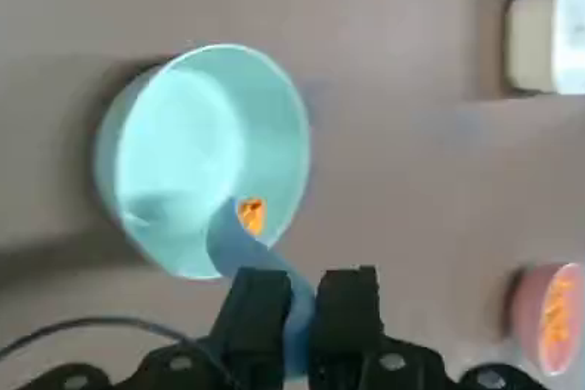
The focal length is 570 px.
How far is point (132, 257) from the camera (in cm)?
30.6
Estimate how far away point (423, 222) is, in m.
0.53
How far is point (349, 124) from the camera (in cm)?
43.8
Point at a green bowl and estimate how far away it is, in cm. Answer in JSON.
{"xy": [206, 132], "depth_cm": 33.3}
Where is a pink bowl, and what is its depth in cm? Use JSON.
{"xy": [550, 296], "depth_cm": 71.5}
